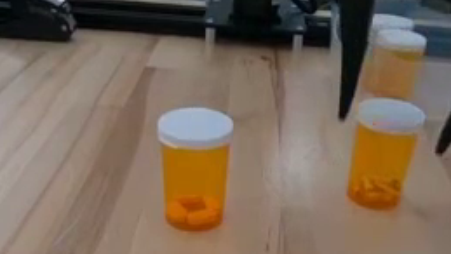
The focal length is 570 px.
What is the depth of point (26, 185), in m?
0.40
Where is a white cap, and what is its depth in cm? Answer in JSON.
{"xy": [194, 129], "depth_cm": 33.9}
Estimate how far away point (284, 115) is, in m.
0.54
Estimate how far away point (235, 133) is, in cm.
49.9
